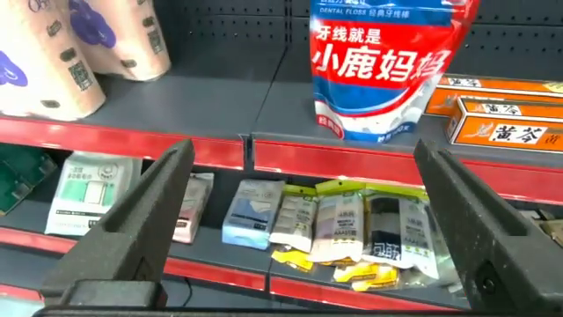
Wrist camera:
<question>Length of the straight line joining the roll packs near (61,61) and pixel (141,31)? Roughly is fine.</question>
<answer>0.12 metres</answer>
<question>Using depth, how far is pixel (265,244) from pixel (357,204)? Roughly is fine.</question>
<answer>0.23 metres</answer>
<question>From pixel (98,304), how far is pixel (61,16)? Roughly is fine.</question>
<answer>0.42 metres</answer>
